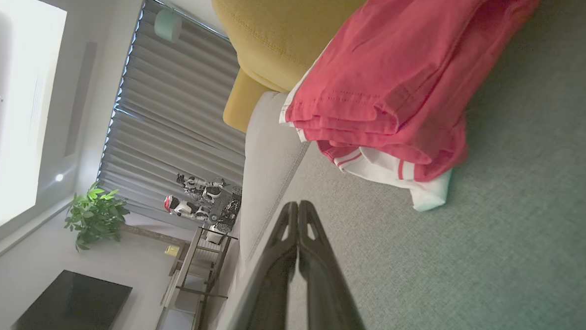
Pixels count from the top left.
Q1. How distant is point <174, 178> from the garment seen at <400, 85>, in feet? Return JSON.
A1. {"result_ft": 13.9}

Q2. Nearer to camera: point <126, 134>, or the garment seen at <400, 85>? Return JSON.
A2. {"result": "garment seen at <400, 85>"}

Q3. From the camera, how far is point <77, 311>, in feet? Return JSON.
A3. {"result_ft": 7.0}

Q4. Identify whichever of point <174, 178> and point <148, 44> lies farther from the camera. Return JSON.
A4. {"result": "point <174, 178>"}

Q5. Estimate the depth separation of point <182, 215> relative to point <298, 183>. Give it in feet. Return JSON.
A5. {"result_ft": 11.0}

